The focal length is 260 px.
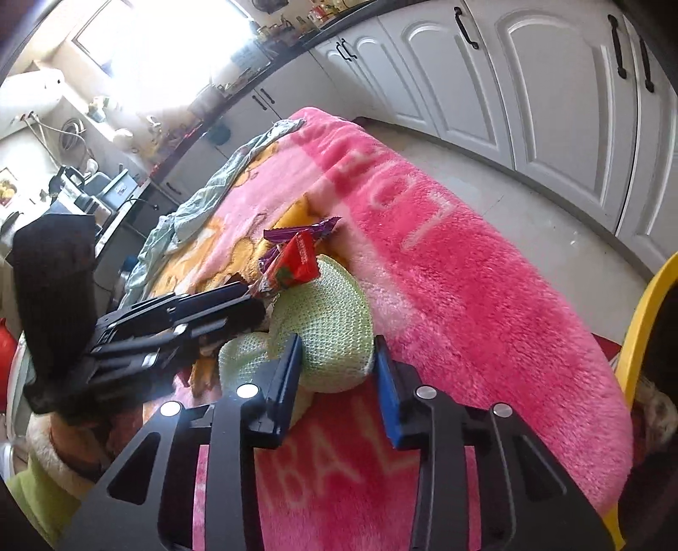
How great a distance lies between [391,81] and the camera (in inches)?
33.91

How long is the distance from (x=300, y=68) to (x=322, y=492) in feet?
5.801

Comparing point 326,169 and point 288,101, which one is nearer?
point 326,169

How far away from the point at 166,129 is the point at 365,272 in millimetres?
2099

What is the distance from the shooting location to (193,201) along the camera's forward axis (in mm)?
532

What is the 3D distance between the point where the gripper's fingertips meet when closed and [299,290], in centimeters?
3.8

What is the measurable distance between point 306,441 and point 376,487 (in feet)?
0.170

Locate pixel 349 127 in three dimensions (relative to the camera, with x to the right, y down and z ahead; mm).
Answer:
(17, -210, 318)

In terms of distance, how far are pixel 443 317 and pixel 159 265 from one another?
1.983ft

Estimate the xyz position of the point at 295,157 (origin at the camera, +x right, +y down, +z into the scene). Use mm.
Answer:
(-63, -186, 364)

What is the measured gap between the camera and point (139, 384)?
0.261 feet

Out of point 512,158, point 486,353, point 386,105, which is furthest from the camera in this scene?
point 386,105

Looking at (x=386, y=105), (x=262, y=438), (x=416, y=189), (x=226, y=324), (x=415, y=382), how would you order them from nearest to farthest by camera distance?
(x=262, y=438)
(x=415, y=382)
(x=226, y=324)
(x=416, y=189)
(x=386, y=105)

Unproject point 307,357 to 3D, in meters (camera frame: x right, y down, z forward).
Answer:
(-0.013, 0.036, 0.113)

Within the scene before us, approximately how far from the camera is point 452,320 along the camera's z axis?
0.125 m

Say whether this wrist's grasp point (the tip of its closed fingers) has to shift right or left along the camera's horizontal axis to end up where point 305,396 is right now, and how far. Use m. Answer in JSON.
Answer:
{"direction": "left", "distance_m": 0.020}

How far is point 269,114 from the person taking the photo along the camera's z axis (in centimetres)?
131.1

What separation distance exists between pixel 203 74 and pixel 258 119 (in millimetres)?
761

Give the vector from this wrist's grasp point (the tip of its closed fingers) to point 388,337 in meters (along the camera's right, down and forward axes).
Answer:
(0.028, -0.003, 0.013)

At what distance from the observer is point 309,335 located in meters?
0.120

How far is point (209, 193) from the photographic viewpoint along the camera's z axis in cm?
49.4

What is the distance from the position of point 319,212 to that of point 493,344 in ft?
0.621

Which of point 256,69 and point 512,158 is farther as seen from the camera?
point 256,69

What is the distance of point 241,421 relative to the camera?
0.063 m

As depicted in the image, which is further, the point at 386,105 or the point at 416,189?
the point at 386,105

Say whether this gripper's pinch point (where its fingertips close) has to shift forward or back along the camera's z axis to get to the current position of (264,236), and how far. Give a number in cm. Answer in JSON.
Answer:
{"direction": "forward", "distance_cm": 5.5}

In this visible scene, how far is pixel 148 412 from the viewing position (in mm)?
249
